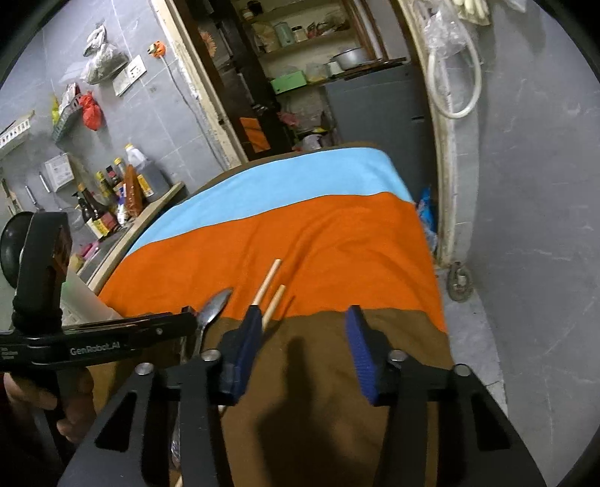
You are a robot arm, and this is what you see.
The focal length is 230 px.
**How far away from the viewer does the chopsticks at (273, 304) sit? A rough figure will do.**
Approximately 179mm.

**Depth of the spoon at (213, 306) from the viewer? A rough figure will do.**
Approximately 190mm.

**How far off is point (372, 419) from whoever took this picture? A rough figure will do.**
Approximately 94mm.

